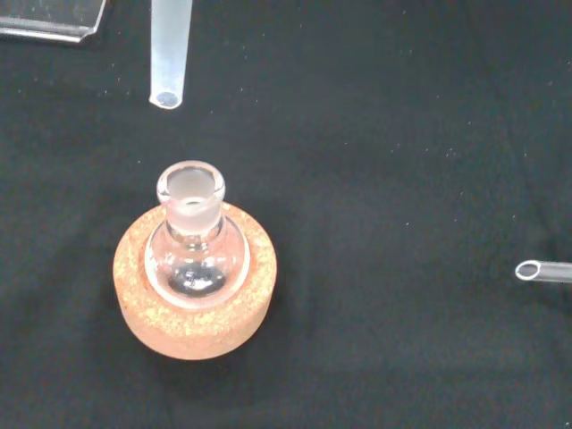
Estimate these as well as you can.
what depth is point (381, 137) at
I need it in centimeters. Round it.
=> 37 cm
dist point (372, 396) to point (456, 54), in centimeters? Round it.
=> 28 cm
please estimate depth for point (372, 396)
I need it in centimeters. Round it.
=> 27 cm
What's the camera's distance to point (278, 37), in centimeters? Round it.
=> 42 cm
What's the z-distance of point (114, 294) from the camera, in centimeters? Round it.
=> 28 cm
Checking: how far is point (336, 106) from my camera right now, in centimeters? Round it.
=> 38 cm
